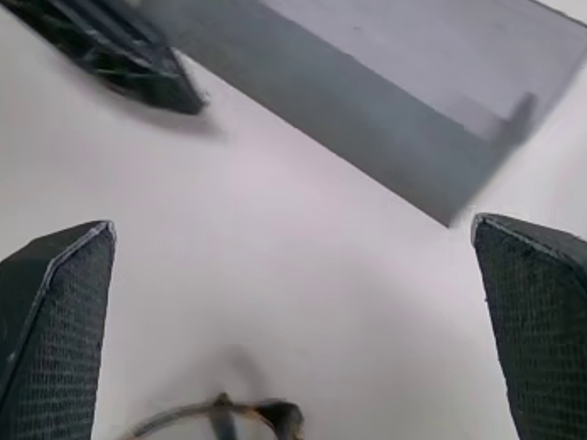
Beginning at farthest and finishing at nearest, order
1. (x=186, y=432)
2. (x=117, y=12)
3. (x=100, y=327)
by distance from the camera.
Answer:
(x=117, y=12)
(x=186, y=432)
(x=100, y=327)

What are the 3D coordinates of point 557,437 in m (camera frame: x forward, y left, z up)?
(0.081, -0.031, -0.025)

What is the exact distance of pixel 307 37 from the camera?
0.786ft

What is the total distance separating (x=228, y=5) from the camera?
254mm

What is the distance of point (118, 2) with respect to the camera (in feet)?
0.745

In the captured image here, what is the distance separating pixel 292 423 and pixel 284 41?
0.139 m

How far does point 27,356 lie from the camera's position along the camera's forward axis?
6.5cm

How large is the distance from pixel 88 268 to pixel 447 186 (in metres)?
0.170

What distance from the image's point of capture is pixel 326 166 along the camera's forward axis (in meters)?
0.252

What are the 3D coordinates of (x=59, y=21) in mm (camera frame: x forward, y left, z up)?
(218, 79, 68)

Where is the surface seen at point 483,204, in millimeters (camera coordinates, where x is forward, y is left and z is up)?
(253, -69, 6)

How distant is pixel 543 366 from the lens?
0.085 meters

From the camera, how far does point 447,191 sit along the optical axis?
9.35 inches

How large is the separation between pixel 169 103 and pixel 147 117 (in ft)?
0.044

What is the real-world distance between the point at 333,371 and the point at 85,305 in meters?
0.113

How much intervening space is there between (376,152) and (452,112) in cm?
5.0

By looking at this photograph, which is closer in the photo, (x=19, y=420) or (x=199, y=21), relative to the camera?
(x=19, y=420)

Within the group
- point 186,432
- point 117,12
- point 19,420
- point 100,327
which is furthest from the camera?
point 117,12

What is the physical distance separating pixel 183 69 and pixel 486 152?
0.351ft

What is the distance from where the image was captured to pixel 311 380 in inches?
7.28

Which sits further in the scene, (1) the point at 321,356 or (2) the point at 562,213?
(2) the point at 562,213

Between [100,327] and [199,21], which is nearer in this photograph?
[100,327]

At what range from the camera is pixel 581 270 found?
79mm
